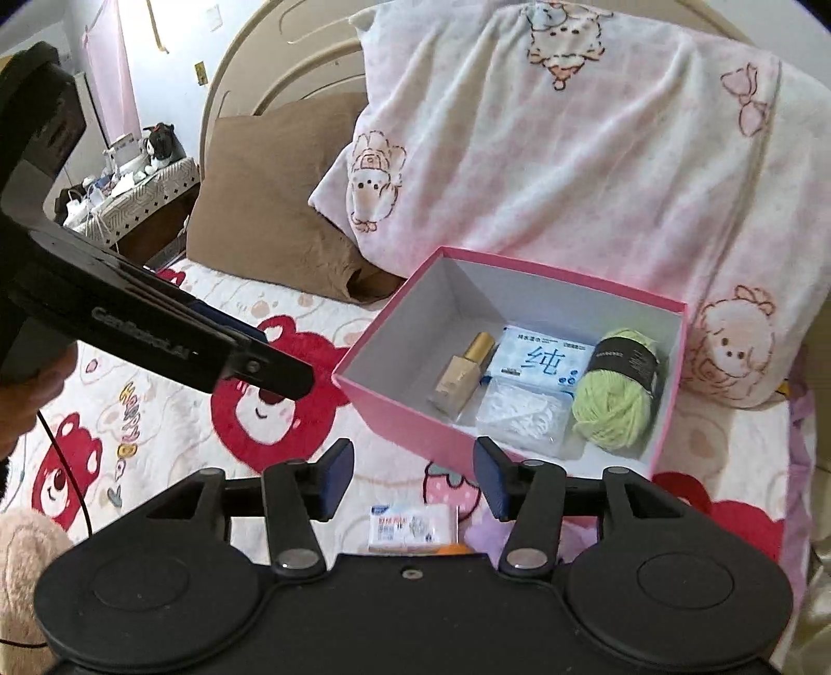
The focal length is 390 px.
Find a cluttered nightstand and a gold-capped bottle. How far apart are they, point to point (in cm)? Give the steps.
Cluttered nightstand: pixel (130, 182), depth ≈ 112.8 cm
Gold-capped bottle: pixel (463, 374), depth ≈ 39.9 cm
Gap in the image plane ≈ 138.9 cm
Depth gap = 112.8 - 39.9 = 72.9 cm
Straight-line distance = √(gap in the image plane² + depth gap²) = √(138.9² + 72.9²) = 156.9 cm
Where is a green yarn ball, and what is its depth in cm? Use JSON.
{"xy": [616, 400], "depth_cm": 30.1}
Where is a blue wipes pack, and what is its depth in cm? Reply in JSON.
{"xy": [540, 359], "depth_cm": 40.4}
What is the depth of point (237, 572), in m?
0.05
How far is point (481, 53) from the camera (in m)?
0.30
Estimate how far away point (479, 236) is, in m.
0.43
